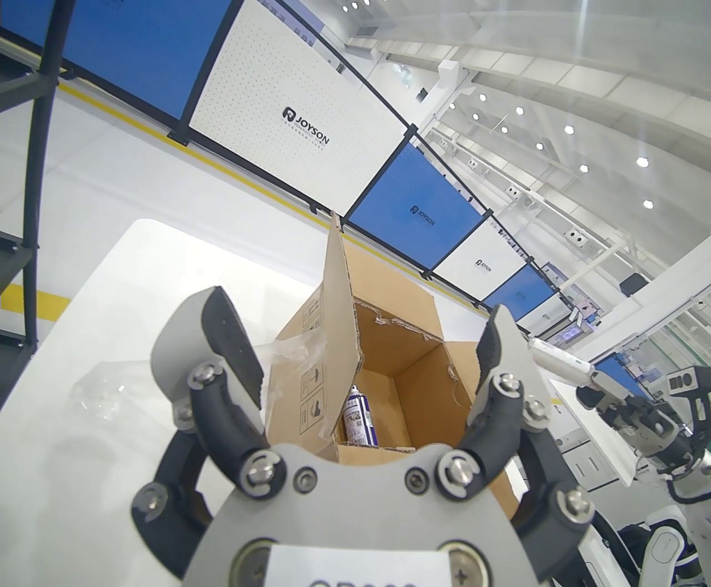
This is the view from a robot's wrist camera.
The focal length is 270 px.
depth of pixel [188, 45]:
160.3 centimeters
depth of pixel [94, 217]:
110.4 centimeters
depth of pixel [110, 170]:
133.0 centimeters
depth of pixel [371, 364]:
56.2 centimeters
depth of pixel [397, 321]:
48.5 centimeters
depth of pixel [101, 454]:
24.4 centimeters
